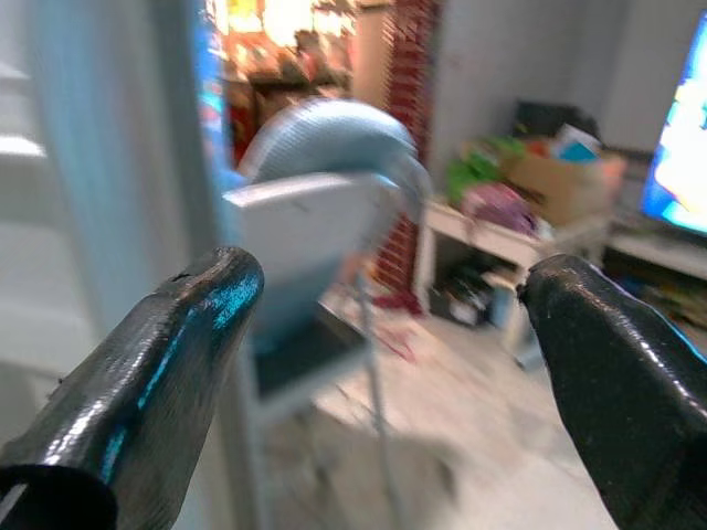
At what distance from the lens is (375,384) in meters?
0.93

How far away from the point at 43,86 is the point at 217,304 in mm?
257

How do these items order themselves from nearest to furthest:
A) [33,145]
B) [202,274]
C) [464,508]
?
[202,274], [33,145], [464,508]

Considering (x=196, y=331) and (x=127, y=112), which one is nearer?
(x=196, y=331)

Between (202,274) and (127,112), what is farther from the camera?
(127,112)

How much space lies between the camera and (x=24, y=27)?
242 mm

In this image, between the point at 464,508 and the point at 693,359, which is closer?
the point at 693,359

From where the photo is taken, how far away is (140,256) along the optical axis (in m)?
0.34

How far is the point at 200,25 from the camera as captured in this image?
0.30 m

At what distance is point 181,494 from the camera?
0.225 feet

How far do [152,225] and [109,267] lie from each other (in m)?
0.04

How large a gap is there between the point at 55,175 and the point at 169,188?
0.08 metres

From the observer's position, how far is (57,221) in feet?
0.94

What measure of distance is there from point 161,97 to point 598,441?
0.33 metres

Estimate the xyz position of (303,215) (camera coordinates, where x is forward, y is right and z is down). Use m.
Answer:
(0.605, -0.066, -0.060)

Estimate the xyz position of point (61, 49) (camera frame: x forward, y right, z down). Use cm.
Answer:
(26.0, -16.9, -12.2)

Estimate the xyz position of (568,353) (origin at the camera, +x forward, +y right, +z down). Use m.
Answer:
(0.083, 0.040, 0.017)

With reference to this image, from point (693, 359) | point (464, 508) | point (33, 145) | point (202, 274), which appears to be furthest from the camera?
point (464, 508)

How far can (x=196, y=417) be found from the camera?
6.9cm

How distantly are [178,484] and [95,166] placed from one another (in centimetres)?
28.3

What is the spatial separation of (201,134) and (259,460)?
0.37 meters

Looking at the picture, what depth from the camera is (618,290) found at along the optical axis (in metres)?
0.08

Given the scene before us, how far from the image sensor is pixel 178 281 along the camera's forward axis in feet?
0.28
